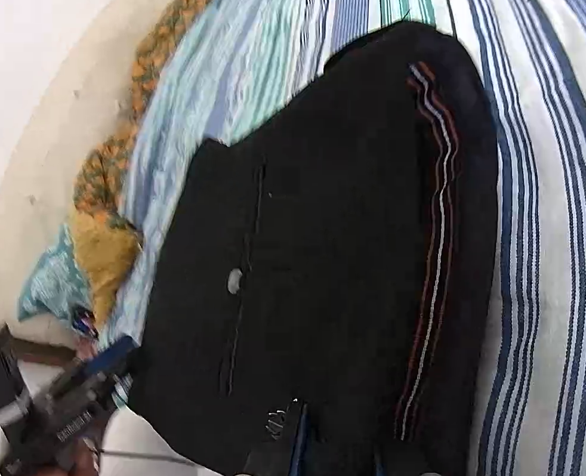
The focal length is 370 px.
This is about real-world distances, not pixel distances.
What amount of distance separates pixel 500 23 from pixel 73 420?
39.2 cm

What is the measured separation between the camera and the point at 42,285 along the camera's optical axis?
92.6 centimetres

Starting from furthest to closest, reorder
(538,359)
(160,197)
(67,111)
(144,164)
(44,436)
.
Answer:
(67,111)
(144,164)
(160,197)
(44,436)
(538,359)

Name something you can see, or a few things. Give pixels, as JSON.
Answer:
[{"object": "pants", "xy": [329, 237]}]

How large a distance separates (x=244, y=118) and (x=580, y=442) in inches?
15.96

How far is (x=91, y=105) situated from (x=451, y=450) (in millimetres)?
1465

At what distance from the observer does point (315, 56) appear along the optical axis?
300mm

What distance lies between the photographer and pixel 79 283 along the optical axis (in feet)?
3.04

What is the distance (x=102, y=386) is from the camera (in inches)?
9.99

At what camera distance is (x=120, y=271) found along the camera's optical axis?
795 millimetres

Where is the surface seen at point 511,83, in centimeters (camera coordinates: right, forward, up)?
(8.7, 12.6, 7.1)

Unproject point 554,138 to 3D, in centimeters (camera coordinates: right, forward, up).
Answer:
(8.9, 10.3, 4.1)

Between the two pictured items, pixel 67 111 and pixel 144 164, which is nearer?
pixel 144 164

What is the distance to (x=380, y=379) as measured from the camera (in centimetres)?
9.3

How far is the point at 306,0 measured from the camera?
39.1 cm

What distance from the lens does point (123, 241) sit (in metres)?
0.75

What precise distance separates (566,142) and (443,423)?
10.5 centimetres

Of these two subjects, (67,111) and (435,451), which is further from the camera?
(67,111)
